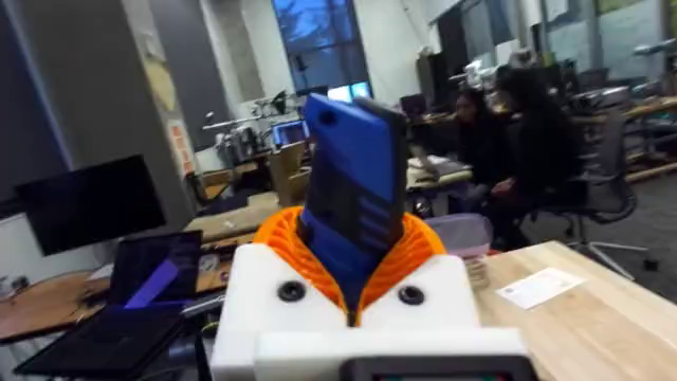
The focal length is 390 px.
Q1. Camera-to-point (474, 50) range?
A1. 6.52 meters

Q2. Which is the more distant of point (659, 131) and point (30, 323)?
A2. point (659, 131)

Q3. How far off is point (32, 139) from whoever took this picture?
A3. 2.48 meters

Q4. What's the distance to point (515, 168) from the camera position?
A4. 2.50 meters

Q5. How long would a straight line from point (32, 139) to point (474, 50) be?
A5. 6.16 meters

